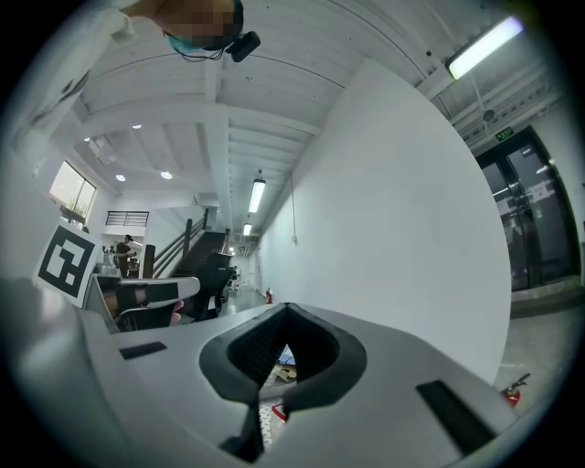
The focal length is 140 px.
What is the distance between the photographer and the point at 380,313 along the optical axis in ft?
2.268

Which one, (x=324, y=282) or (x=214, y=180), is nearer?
(x=324, y=282)

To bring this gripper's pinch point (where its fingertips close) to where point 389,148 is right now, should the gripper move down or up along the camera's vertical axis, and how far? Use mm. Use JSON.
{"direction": "up", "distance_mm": 600}

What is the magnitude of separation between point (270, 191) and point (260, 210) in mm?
923

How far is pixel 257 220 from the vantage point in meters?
4.262

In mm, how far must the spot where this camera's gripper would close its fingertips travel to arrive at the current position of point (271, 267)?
3231

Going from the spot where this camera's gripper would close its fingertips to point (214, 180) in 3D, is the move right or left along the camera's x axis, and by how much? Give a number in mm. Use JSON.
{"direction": "left", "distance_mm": 1306}

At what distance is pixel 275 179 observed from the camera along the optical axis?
2549 millimetres

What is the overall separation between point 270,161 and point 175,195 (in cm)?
267.9

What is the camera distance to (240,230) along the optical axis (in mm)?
4595

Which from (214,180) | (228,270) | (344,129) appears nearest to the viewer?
(344,129)

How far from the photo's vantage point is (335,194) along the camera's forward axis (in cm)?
119.4

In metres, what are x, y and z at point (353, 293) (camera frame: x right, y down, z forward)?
(0.460, 0.421, 0.927)

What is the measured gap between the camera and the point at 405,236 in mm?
608

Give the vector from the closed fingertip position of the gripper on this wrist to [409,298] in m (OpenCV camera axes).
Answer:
(0.614, 0.264, 0.442)

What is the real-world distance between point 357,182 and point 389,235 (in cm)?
47.0

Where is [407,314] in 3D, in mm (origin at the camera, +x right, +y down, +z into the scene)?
(606, 407, 537)

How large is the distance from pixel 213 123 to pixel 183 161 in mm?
1684

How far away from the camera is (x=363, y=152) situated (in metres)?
0.867

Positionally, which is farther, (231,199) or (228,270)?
(231,199)

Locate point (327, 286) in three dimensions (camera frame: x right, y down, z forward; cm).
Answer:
(34.4, 46.4, 122.3)

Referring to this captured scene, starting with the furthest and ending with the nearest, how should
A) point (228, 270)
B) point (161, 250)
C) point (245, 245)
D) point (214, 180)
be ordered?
point (245, 245)
point (161, 250)
point (214, 180)
point (228, 270)

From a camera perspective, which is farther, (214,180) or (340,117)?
(214,180)

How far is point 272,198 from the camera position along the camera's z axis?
10.470ft

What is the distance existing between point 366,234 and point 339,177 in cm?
58.3

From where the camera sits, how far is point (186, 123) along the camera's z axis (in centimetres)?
148.3

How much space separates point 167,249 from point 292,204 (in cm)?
294.0
